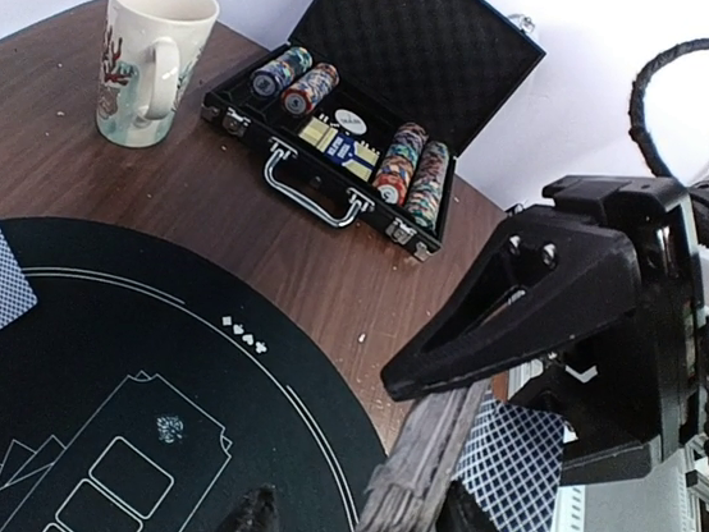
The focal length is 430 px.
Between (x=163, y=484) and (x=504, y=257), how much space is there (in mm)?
232

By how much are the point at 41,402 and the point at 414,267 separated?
0.372 m

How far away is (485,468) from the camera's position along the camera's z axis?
11.1 cm

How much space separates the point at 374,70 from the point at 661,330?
545 millimetres

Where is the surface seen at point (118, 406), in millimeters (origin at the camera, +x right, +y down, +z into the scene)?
(-150, 87, 235)

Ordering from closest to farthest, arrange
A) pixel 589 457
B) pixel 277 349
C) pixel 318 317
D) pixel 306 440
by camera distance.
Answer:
pixel 589 457 → pixel 306 440 → pixel 277 349 → pixel 318 317

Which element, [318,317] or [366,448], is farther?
[318,317]

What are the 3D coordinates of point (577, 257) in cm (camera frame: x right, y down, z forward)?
(5.9, -0.3, 10.4)

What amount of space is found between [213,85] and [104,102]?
17.3 centimetres

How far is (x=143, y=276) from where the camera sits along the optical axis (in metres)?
0.294

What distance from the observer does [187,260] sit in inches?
12.67

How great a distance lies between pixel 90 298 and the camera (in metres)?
0.262

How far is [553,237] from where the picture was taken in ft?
0.391

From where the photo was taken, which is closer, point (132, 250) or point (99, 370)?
point (99, 370)

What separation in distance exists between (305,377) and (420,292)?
177mm

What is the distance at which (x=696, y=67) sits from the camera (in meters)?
0.450

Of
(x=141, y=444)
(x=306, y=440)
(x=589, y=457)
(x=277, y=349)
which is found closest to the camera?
(x=589, y=457)

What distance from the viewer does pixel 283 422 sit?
0.290 m

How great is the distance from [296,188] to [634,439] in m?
0.372

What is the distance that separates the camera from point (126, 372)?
250 mm

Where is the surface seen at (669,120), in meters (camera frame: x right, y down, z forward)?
(0.485, -0.230, 0.519)

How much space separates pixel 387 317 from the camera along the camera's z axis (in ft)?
1.319

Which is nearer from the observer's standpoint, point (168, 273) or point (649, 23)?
point (168, 273)
